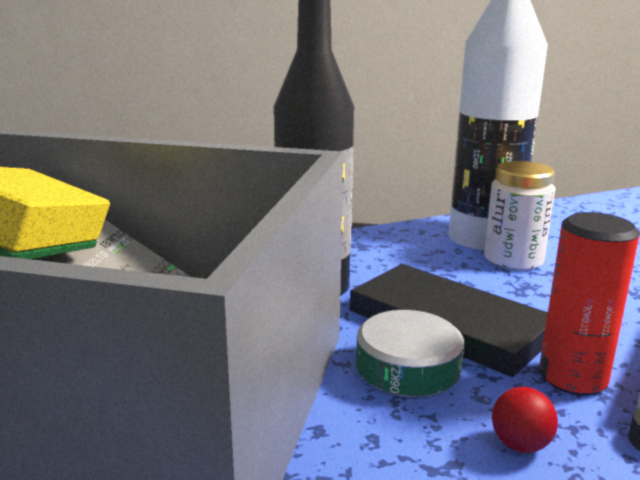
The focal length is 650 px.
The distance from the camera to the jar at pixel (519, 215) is 68 cm.
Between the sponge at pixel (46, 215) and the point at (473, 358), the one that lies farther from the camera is the point at (473, 358).
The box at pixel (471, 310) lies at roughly 58 cm from the camera.
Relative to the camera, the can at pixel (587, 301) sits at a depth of 47 cm.
